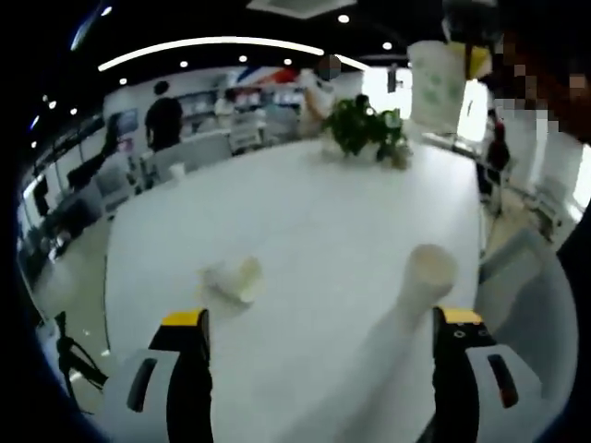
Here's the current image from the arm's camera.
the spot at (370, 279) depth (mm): 330
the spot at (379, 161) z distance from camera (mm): 916
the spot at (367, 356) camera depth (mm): 215
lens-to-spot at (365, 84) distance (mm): 4375
